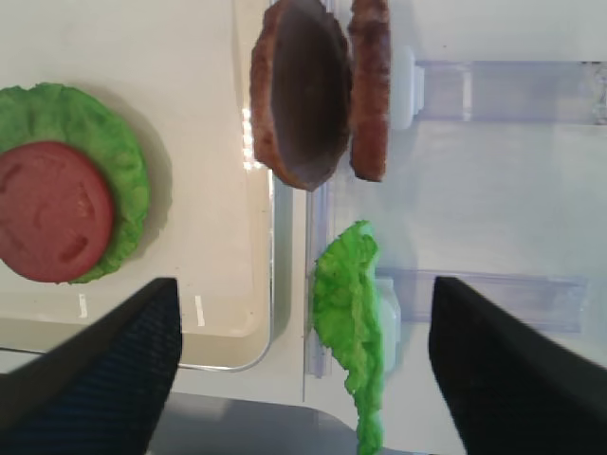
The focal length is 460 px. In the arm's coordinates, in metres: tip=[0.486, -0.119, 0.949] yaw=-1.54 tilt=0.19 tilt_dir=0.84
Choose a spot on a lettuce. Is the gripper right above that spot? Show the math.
Lettuce: at (51, 111)
Where the gripper would land: (341, 188)
Offset right in the picture ~ -0.168 m
Offset up in the picture ~ 0.044 m
Picture right, in the arm's axes = (cos(yaw), sin(yaw)) = (cos(-1.54), sin(-1.54)) = (0.031, -1.000)
Picture up, in the arm's axes = (-sin(yaw), cos(yaw)) = (1.000, 0.031)
Move = offset right * picture right + offset up * picture up = -0.168 * (0.031, -1.000) + 0.044 * (1.000, 0.031) = (0.039, 0.169) m
Goal = tip + move = (0.486, -0.119) + (0.039, 0.169) = (0.525, 0.050) m
Distance to move = sqrt(0.039**2 + 0.169**2) = 0.173 m
Lined up (within 0.02 m)? 0.173 >= 0.02, so no
